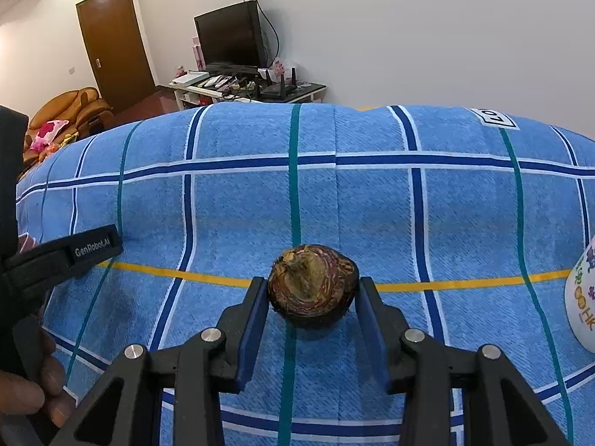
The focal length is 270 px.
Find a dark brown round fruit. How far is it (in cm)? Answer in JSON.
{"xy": [312, 286], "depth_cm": 10.2}
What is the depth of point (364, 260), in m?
0.158
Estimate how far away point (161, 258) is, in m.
0.169
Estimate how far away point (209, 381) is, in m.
0.058
